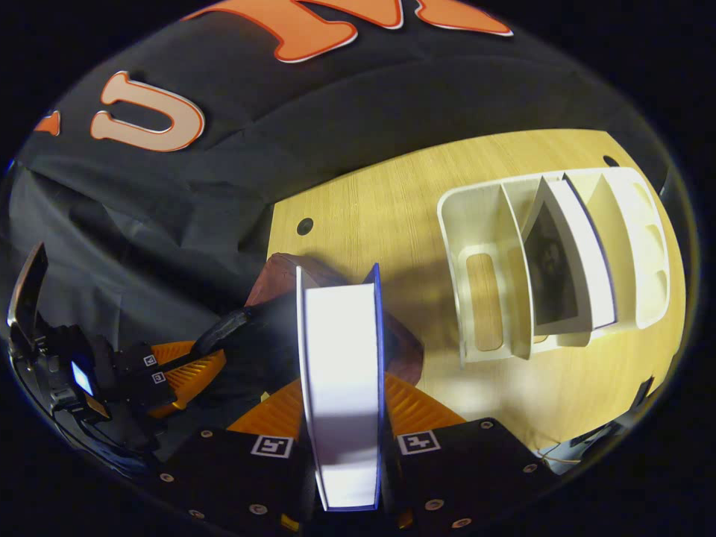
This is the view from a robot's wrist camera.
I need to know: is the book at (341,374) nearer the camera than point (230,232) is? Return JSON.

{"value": true}

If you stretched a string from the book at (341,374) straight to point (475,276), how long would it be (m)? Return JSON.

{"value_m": 0.363}

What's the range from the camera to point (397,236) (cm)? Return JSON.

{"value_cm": 49.4}

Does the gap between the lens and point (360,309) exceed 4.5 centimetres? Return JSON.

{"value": true}

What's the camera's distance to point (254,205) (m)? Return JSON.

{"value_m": 0.686}

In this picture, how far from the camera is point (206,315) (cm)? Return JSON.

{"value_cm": 63.1}

